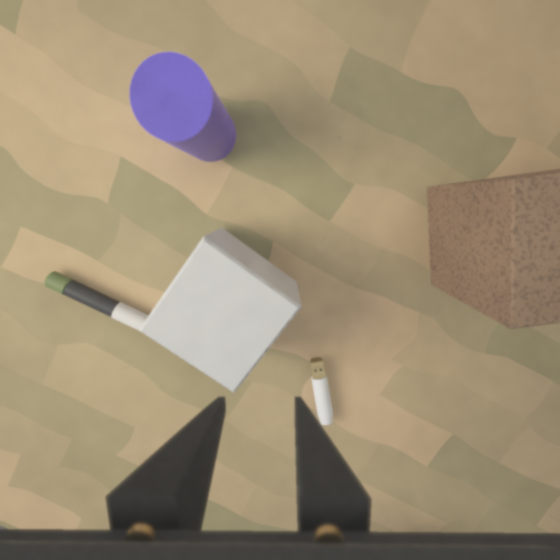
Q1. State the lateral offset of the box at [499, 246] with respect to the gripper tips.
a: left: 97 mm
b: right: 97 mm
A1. b

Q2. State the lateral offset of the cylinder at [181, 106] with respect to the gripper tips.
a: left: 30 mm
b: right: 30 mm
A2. a

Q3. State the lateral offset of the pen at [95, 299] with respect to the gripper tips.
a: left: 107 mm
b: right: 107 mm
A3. a

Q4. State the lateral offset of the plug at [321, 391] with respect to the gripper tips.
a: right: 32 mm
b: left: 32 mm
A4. a

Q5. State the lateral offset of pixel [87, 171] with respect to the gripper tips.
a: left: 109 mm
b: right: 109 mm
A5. a

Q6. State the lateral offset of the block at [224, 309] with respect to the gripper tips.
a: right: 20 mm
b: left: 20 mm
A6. b

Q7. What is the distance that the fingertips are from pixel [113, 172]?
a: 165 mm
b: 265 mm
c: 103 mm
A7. a

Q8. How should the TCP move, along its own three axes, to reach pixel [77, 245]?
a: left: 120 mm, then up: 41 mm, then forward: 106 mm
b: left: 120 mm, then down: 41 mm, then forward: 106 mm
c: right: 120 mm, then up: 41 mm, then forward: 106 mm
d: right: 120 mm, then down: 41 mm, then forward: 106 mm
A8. a

